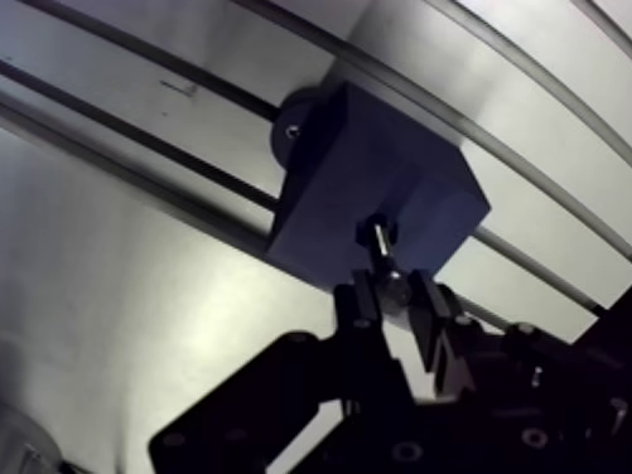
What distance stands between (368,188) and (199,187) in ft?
0.415

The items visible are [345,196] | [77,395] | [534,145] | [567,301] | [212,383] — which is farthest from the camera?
[77,395]

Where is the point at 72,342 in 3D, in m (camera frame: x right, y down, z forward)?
(-0.197, 0.085, 0.351)

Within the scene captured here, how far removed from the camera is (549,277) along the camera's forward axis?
0.313 metres

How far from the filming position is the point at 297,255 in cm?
21.8

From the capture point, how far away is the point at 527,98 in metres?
0.242

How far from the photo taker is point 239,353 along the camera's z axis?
34.4cm

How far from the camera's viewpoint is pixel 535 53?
228mm

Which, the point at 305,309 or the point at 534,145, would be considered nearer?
the point at 534,145

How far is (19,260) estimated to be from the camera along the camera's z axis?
31.0 cm

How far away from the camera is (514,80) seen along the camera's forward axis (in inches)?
9.34

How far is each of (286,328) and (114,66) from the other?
0.666ft

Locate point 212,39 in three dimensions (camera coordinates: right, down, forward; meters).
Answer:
(-0.054, -0.104, 0.235)

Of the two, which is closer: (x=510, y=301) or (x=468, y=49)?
(x=468, y=49)

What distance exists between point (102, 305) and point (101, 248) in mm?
52

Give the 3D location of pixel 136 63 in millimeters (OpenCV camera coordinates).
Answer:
(-99, -96, 243)

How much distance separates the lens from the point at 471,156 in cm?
26.4

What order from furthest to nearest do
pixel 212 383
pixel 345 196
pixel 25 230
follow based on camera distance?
pixel 212 383 → pixel 25 230 → pixel 345 196

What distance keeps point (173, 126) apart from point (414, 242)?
15.0 centimetres

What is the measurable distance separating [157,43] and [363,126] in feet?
0.416

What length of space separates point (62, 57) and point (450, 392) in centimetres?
26.4

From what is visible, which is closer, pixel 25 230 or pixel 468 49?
pixel 468 49

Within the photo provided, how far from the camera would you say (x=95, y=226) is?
0.290m
